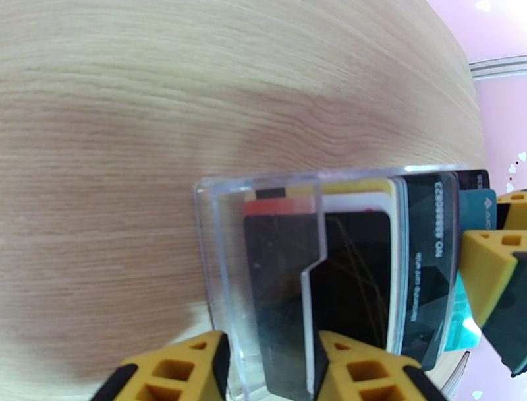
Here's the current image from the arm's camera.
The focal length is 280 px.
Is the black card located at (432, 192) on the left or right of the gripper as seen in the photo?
Right

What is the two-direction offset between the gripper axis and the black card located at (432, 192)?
Right by 5.6 cm, up by 5.0 cm

